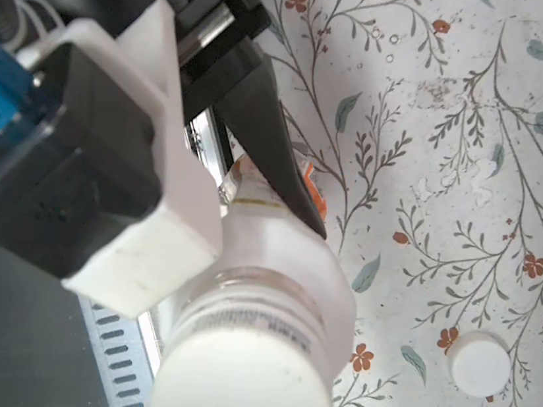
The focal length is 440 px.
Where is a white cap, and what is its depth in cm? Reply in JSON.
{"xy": [479, 357], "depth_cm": 30.4}
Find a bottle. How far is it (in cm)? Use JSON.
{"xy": [259, 335], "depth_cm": 8.4}
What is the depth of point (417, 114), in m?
0.30
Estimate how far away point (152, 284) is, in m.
0.10
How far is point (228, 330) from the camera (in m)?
0.08
